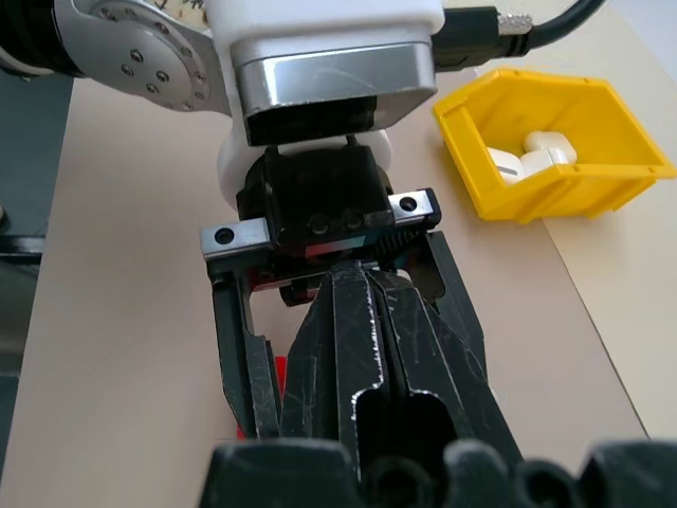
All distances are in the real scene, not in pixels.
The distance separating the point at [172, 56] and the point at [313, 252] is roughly 11 cm.
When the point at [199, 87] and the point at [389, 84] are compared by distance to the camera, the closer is the point at [389, 84].
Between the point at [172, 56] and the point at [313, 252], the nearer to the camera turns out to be the point at [313, 252].
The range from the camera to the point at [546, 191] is 33 cm.
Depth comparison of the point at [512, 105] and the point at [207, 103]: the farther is the point at [512, 105].
